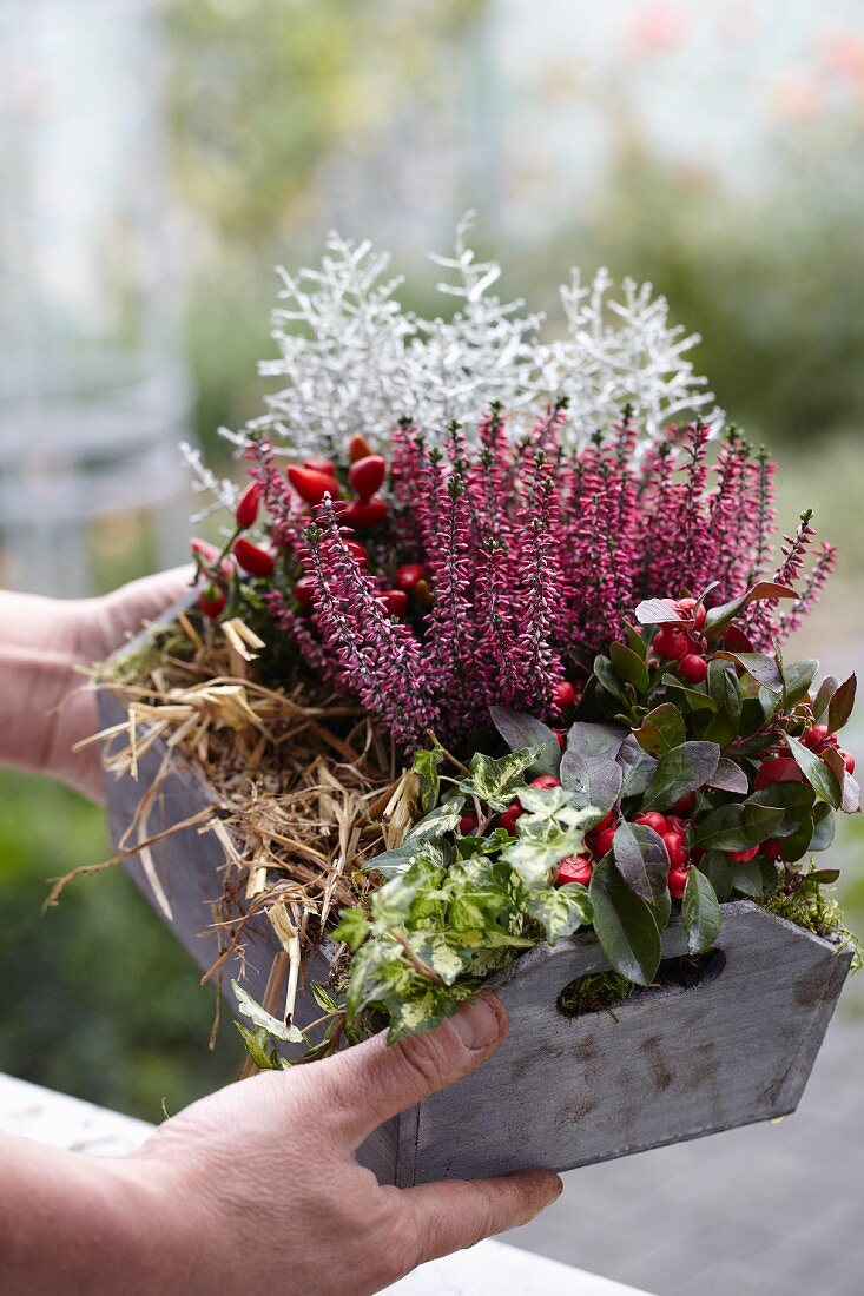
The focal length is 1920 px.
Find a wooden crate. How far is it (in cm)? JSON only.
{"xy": [552, 1050], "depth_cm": 62.8}
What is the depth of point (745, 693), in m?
0.658
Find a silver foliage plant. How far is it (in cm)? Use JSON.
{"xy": [463, 357], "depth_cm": 76.3}
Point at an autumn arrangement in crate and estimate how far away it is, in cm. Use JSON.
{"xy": [498, 725], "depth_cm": 65.6}
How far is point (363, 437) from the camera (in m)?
0.773
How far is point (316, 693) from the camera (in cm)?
76.6
